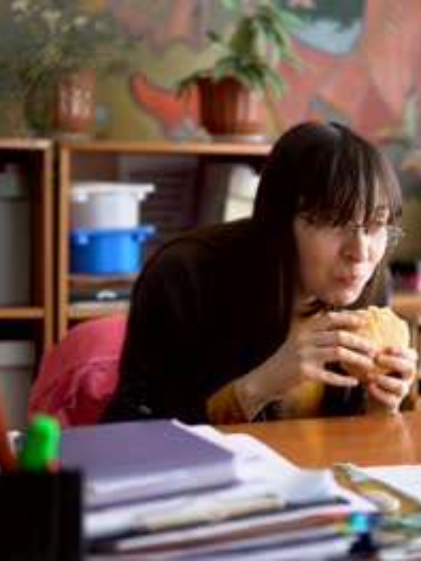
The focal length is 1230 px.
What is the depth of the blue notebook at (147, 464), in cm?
99.8
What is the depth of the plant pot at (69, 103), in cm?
317.0
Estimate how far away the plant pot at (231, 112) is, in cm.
325.8
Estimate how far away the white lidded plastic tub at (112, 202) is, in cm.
314.5
